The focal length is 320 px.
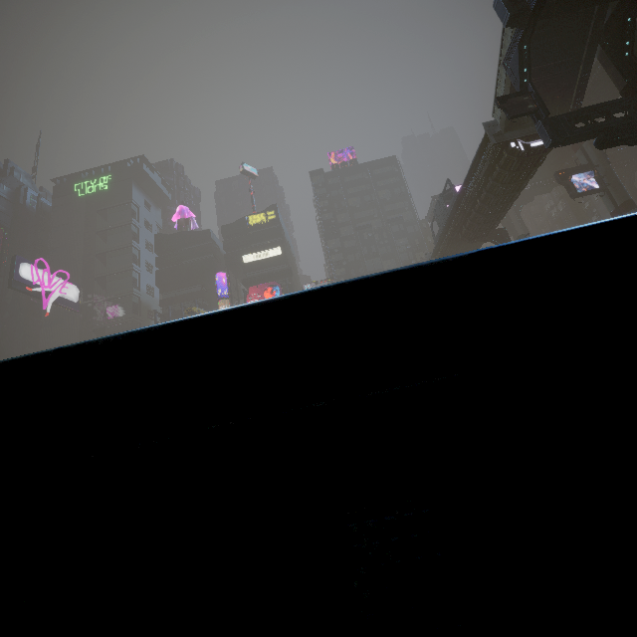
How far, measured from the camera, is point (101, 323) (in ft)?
218

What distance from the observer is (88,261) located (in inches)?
2815

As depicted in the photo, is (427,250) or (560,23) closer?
(560,23)

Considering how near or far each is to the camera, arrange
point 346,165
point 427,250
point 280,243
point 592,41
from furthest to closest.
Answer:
point 346,165 > point 280,243 > point 427,250 > point 592,41

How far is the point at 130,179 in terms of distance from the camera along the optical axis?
77.1 metres

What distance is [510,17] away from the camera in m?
16.3

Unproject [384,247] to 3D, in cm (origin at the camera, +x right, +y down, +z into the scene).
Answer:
(1233, -1325, 5931)

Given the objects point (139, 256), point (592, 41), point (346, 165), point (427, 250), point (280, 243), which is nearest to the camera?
point (592, 41)

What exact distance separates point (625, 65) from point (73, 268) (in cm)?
8986

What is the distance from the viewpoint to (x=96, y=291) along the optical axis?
68.9 m

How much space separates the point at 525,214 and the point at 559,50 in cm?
6305

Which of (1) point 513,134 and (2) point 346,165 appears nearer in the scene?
(1) point 513,134

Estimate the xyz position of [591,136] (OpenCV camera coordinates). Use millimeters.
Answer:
(14100, -9375, 16438)

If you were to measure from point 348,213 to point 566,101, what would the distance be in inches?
1720

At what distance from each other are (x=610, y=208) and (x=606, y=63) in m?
19.0

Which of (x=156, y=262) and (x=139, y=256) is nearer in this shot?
(x=156, y=262)

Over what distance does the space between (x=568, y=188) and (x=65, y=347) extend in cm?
4266

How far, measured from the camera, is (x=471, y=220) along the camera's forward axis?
29.1 m

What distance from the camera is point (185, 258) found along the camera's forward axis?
63938 millimetres

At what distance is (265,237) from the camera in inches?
2461

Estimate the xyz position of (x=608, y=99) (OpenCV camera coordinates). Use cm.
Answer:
(3208, -2427, 3522)

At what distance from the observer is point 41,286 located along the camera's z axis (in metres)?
60.0

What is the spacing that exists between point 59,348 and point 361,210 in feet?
217
